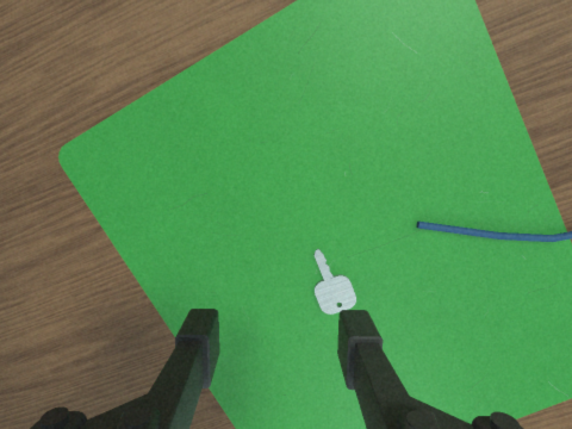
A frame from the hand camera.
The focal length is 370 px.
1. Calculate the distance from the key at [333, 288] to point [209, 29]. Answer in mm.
187 millimeters or so.
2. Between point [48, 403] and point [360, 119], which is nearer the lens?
Closer: point [360, 119]
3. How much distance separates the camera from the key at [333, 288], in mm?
About 259 millimeters from the camera.
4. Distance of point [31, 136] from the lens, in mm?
244 millimeters from the camera.
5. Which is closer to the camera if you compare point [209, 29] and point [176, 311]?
I'd say point [209, 29].
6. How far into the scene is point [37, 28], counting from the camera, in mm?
228 millimeters.
